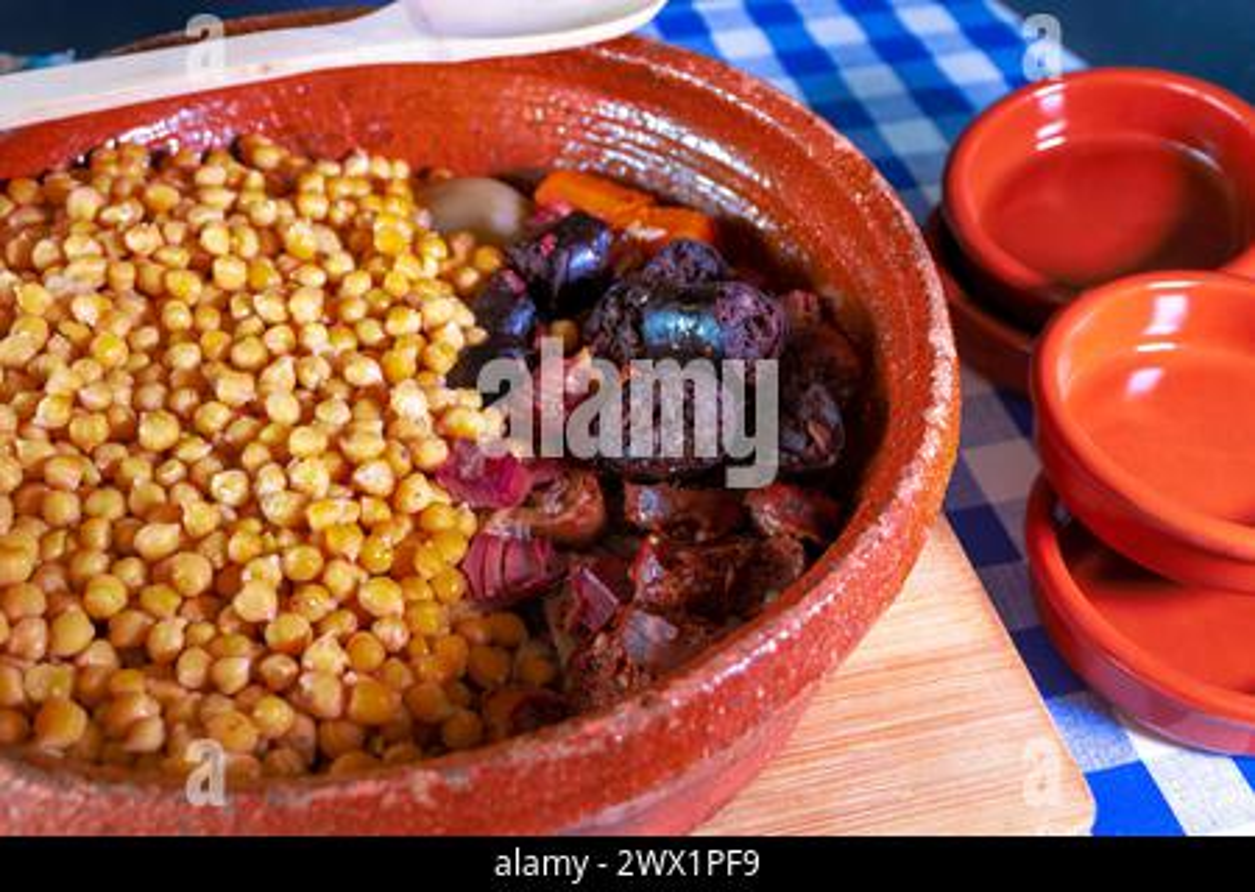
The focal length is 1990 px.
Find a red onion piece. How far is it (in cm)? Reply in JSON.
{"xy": [511, 570], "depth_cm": 58.0}
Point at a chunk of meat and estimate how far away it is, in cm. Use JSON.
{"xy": [684, 321], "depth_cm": 59.2}
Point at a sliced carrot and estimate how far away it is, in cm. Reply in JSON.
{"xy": [592, 196], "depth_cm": 67.4}
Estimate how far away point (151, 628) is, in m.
0.549
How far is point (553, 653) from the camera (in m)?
0.573
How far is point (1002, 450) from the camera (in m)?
0.668
